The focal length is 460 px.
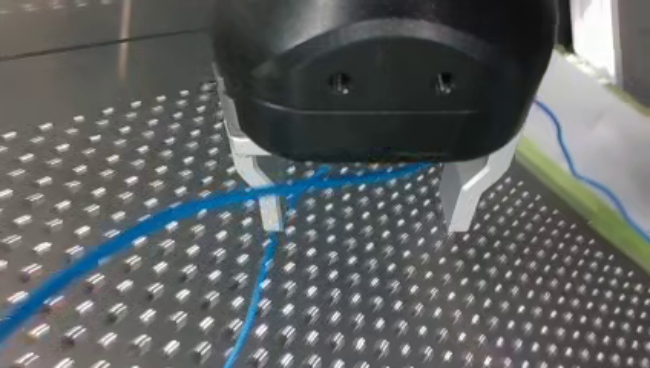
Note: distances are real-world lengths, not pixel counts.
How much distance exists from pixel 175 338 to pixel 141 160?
0.121m

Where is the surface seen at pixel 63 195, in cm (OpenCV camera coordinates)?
(-14.6, -0.2, 25.6)

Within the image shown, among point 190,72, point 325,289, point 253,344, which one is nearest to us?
point 253,344

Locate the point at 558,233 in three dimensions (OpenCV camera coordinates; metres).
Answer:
(0.201, 0.031, 0.411)

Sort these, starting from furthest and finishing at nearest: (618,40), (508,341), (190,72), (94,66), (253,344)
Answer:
(618,40) → (190,72) → (94,66) → (508,341) → (253,344)

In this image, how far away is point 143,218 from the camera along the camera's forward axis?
26.2 centimetres

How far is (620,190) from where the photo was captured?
513 mm

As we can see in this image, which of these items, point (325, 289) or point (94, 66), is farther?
point (94, 66)

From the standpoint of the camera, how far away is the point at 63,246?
0.237 metres

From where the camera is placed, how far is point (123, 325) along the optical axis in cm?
22.1

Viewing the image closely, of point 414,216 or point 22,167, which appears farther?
point 414,216

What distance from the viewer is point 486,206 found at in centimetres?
39.8

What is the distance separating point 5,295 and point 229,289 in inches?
4.02

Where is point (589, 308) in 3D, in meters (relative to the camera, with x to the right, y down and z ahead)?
(0.198, 0.084, 0.357)

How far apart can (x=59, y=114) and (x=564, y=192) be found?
0.441 meters

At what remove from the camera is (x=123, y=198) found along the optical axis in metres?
0.267

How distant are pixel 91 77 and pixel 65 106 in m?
0.037

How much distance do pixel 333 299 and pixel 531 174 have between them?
0.939 feet

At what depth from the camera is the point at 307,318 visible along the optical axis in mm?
261

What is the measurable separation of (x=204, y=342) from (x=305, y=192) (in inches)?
5.20

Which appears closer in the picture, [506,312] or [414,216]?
[506,312]

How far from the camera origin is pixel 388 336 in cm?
27.2

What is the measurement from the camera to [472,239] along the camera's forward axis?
36.1 cm
